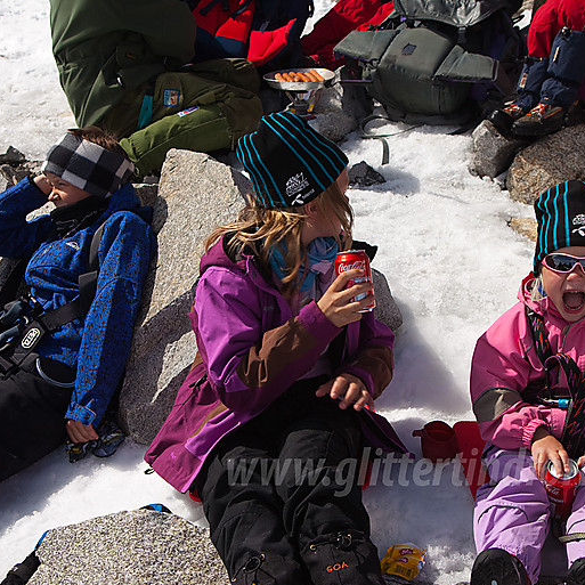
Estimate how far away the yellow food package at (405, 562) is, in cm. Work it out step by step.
Opposite edges: (380, 562), (424, 562)
Actual size ≈ 15.2 cm
Apparent size = 424 − 380 = 44 px
Focal length ≈ 710 px
Depth = focal length × actual size / apparent size = 710 × 15.2 / 44 = 245.3 cm
